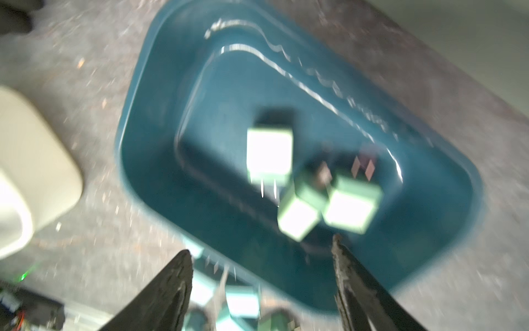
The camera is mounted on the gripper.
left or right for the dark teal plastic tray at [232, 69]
left

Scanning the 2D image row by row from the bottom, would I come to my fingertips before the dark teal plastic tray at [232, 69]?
yes

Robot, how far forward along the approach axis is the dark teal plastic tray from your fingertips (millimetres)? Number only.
130

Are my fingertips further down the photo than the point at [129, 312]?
no

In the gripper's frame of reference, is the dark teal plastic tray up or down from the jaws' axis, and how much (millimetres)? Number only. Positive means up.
+83

